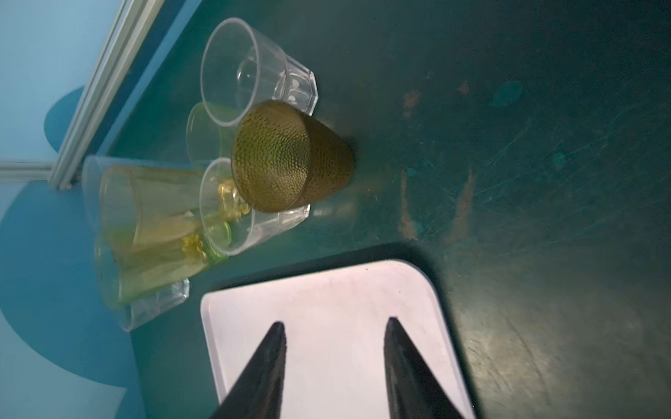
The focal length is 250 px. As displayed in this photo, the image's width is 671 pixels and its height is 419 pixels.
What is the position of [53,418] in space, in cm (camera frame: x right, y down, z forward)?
(-60.1, 41.5, 55.8)

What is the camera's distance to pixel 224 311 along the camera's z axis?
1.320ft

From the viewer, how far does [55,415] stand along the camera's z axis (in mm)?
561

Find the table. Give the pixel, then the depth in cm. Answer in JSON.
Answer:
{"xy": [512, 138], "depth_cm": 18.1}

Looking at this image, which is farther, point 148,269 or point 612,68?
point 148,269

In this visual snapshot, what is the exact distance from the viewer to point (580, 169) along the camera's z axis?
0.540 ft

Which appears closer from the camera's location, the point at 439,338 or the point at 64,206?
the point at 439,338

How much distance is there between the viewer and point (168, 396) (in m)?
0.562

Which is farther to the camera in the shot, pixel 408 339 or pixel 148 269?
pixel 148 269

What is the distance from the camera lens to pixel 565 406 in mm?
187

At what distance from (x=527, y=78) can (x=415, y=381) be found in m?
0.197

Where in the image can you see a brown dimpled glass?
(291, 159)

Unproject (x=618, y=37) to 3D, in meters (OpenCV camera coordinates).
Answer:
(0.168, -0.096, 0.147)

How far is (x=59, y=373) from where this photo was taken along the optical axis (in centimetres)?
57.5

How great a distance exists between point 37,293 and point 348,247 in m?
0.774

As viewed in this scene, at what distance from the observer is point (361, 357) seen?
272 mm

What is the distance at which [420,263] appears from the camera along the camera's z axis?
9.00 inches

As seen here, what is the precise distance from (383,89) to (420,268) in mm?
155

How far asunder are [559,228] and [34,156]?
981 millimetres
